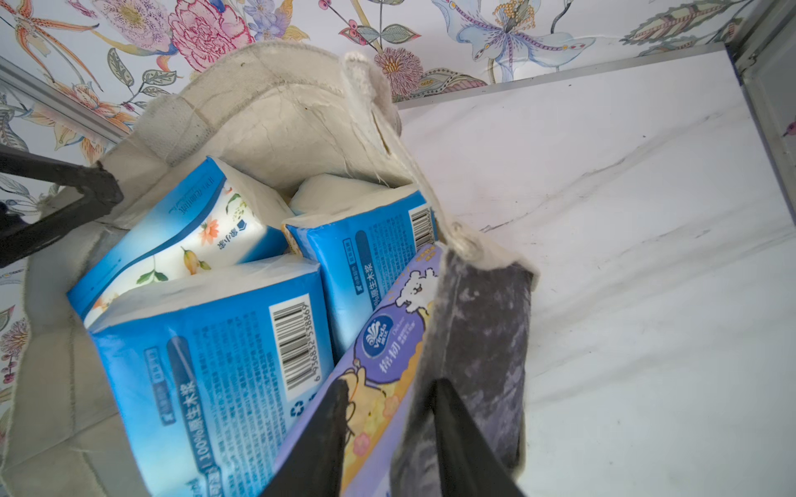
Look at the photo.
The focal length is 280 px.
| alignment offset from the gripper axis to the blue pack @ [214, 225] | 4.5 inches to the left, then 0.6 inches up |
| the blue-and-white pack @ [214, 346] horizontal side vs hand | left |
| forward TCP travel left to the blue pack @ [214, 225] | 4.0 inches |
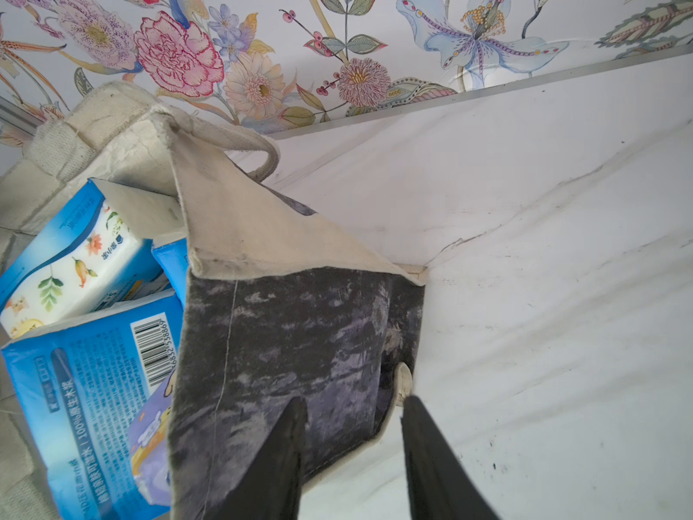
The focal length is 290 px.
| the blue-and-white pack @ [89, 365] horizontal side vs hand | left |
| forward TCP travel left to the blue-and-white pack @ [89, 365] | 3.1 inches |
